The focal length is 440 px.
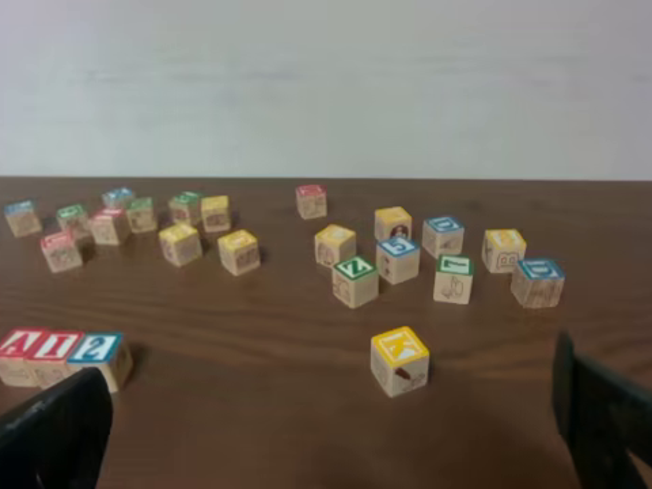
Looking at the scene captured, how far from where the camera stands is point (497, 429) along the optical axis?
27.6cm

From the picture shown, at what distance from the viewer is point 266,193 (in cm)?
59.1

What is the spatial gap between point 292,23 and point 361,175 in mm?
214

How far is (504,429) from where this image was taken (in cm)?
27.6

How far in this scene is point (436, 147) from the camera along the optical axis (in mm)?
586

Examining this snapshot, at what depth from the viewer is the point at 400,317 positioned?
1.213 ft

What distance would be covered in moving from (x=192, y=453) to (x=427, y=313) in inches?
8.23

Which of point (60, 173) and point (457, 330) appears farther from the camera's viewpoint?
point (60, 173)

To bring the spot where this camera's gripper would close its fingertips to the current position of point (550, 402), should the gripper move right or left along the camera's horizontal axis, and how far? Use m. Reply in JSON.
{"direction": "right", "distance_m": 0.149}

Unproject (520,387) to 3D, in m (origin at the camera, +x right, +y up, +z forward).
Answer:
(0.134, -0.098, 0.303)

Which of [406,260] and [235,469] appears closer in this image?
[235,469]

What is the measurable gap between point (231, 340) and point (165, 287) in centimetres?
10.8

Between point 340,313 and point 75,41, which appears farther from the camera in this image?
point 75,41

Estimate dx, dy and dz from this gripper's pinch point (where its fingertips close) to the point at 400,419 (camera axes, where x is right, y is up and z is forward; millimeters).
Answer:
(49, -79, 191)

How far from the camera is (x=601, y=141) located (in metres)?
0.555

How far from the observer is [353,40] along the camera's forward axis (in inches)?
20.93

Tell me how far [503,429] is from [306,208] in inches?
12.64

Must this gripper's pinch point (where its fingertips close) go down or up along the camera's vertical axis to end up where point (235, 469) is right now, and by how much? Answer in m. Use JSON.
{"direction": "down", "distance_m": 0.099}

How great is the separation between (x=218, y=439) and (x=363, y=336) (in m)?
0.133

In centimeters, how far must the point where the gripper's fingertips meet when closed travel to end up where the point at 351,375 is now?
23.2

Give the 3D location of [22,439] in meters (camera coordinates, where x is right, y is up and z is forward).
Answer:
(-0.047, -0.030, 0.068)

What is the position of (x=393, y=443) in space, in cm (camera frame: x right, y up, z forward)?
(4.1, -12.3, 27.2)

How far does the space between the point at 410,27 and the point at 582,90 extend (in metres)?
0.220

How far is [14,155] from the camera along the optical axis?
68.0cm

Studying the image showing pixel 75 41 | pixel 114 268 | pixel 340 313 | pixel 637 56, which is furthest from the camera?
pixel 75 41

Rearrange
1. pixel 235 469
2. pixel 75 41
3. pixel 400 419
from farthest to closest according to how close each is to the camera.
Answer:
pixel 75 41
pixel 400 419
pixel 235 469

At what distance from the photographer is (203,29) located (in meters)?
0.549
